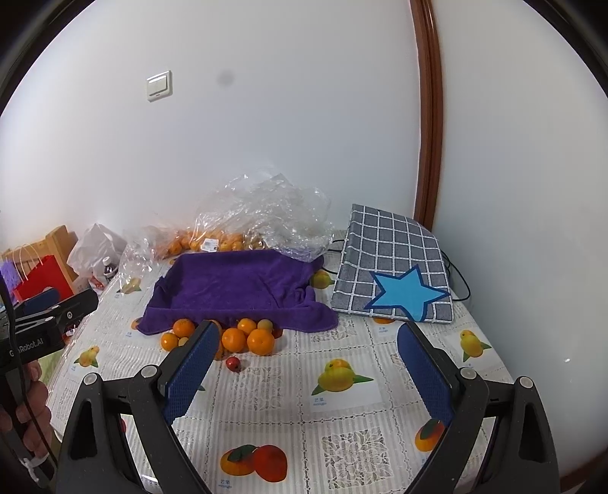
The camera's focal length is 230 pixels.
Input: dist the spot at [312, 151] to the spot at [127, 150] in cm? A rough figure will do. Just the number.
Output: 63
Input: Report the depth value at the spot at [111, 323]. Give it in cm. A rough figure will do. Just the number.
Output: 38
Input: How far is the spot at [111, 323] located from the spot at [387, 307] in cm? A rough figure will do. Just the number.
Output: 60
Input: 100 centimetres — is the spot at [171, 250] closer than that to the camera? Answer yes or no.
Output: yes
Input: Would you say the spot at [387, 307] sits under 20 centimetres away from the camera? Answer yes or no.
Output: no
